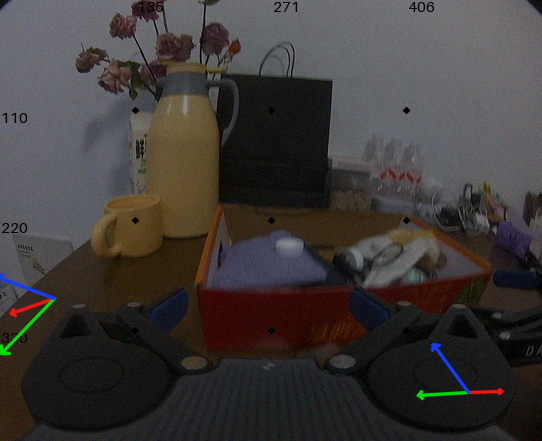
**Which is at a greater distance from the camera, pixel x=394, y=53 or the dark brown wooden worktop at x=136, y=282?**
Pixel x=394, y=53.

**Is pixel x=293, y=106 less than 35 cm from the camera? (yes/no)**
No.

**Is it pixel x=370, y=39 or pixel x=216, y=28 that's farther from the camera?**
Pixel x=370, y=39.

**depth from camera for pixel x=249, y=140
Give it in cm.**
53.5 cm.

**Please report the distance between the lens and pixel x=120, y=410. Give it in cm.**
3.6 cm.

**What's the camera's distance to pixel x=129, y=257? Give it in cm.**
34.6 cm.

